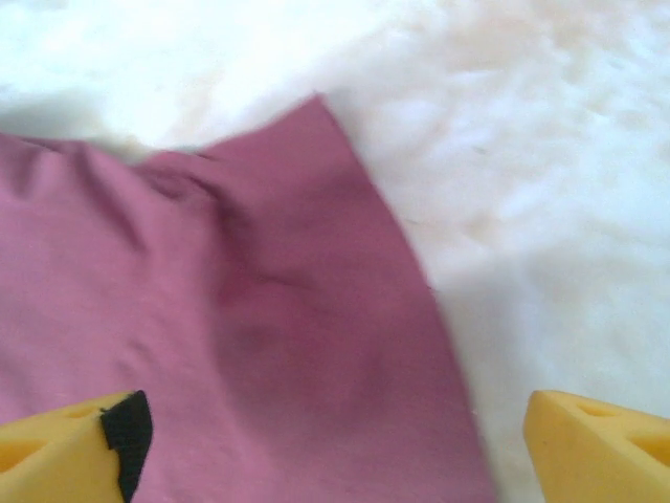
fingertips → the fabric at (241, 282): 8.6 centimetres
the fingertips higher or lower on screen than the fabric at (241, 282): lower
